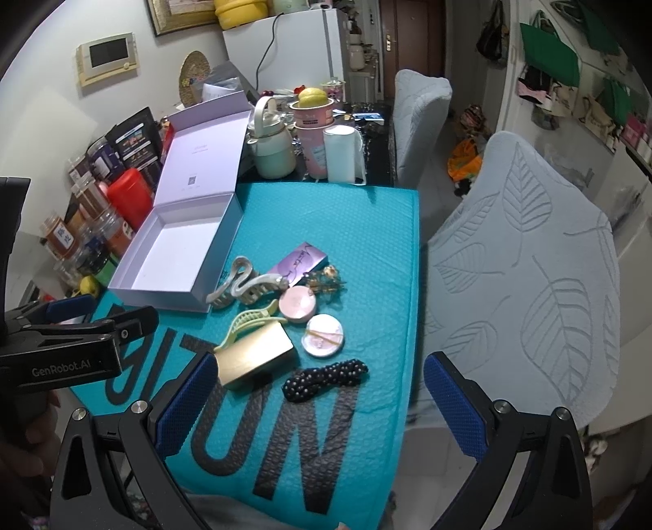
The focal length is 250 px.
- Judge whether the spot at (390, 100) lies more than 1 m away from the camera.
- yes
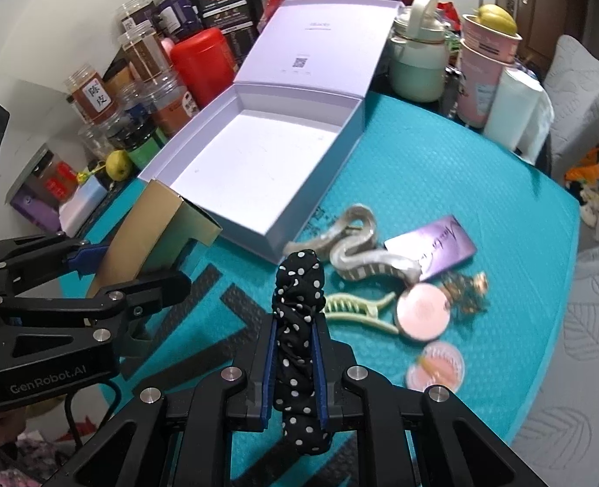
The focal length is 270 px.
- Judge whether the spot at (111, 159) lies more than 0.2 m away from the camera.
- yes
